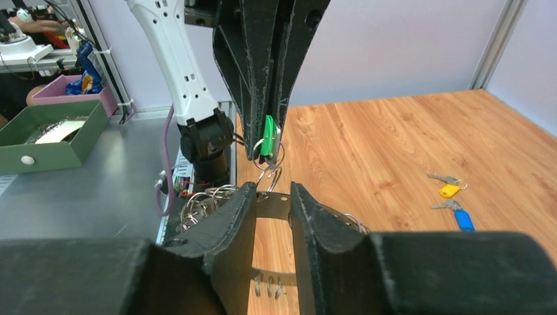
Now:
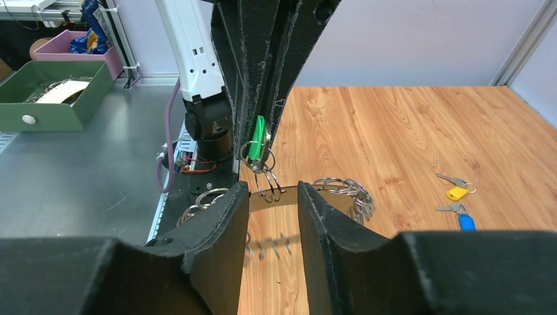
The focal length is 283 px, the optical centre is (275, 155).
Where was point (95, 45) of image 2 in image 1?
[90, 86]
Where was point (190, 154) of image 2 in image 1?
[188, 178]
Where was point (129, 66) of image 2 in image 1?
[123, 103]
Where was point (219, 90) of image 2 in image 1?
[211, 113]
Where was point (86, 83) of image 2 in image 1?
[82, 122]
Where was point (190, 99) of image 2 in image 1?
[185, 123]
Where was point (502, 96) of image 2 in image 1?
[479, 99]
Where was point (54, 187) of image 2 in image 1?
[54, 222]
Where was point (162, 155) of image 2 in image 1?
[160, 182]
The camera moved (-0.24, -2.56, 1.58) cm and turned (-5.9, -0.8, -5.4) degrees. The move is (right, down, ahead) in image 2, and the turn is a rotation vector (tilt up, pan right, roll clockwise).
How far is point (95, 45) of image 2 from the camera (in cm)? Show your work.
Same point in image 1: (90, 86)
Lens distortion: small
With the camera's turn undone = (90, 86) rotated by (5.9, 0.8, 5.4) degrees = (98, 37)
Disparity in y = 37 - 45 = -8 px, too small to triangulate
Depth by eye: about 72.7 cm
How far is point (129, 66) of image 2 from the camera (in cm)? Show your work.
Same point in image 1: (123, 103)
Lens distortion: small
With the camera's turn undone = (123, 103) rotated by (5.9, 0.8, 5.4) degrees = (131, 58)
Disparity in y = 58 - 66 = -8 px, too small to triangulate
Depth by eye: about 72.1 cm
